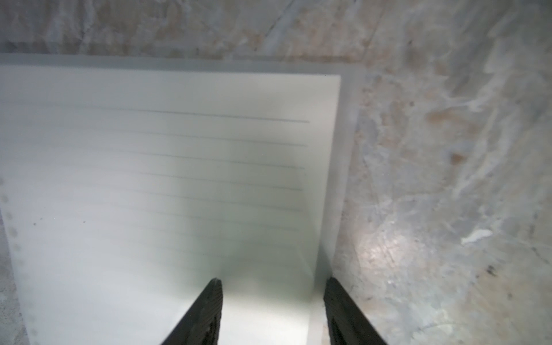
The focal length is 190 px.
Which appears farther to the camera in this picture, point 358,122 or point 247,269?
point 247,269

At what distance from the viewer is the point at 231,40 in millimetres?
82

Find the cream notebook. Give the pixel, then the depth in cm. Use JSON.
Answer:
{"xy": [179, 179], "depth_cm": 9.6}

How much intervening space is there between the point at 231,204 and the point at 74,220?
0.307 ft

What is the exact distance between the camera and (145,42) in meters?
0.087

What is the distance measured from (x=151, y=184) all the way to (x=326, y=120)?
89 millimetres

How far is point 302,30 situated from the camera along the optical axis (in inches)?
3.01

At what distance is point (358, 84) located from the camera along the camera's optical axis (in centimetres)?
7.7

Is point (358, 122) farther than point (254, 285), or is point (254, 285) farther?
point (254, 285)

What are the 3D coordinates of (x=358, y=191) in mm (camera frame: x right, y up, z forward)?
(38, -7, 86)

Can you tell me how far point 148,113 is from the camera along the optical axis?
0.298 ft

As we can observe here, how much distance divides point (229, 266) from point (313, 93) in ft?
0.295

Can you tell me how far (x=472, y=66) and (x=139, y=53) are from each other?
13.5 centimetres

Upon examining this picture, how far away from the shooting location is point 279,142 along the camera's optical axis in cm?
8.7

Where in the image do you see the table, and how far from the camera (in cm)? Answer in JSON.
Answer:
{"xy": [432, 149], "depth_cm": 7.8}

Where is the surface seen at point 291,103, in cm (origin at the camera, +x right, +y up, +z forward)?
(0.8, 2.8, 8.3)

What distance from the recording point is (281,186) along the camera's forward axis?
0.297 feet

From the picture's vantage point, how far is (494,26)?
0.067 meters
